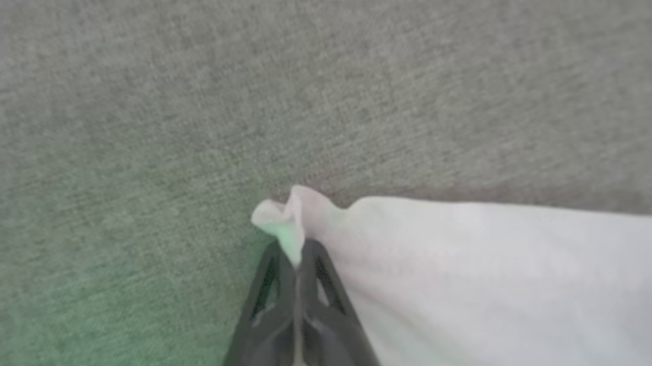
Estimate the camera's range to the white sleeve near 521,319.
10.3 cm
What's the distance to the point at 451,298 from the camera position?
10.0 cm
Give the depth of the point at 464,349 relative to the camera.
9.9 cm
Along the viewing direction, how far away is the point at 83,24?
9.7 cm
